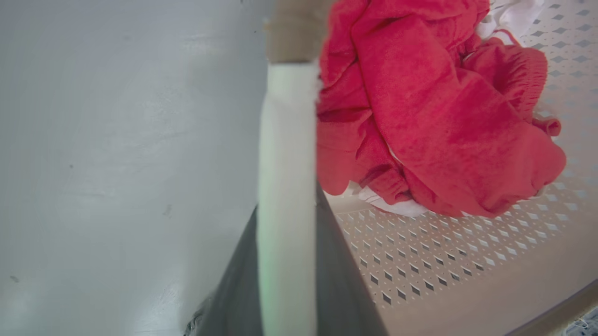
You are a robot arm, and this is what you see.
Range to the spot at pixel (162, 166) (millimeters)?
I'd estimate 256 millimeters.
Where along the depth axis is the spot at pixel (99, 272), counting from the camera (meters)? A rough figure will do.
It's roughly 0.30 meters from the lens.
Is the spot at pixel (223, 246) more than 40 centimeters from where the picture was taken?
no
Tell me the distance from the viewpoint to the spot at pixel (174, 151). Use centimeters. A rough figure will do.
Looks like 25 centimeters.
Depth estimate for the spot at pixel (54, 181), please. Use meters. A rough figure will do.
Roughly 0.24 meters.
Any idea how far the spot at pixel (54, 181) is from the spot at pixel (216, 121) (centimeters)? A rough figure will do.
About 19 centimeters apart.
